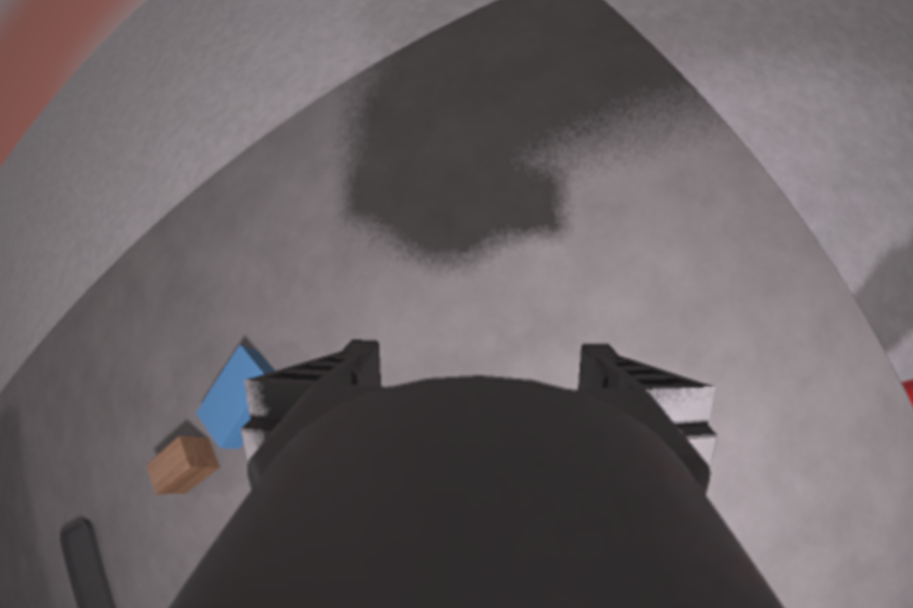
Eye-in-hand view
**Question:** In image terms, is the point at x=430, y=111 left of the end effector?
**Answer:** yep

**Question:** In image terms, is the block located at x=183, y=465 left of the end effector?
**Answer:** yep

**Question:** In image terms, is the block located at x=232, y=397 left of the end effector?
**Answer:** yep

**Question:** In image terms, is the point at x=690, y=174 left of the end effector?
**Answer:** nope

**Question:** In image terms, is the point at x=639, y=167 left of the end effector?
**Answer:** nope

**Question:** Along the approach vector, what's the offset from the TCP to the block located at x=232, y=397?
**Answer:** 0.241 metres

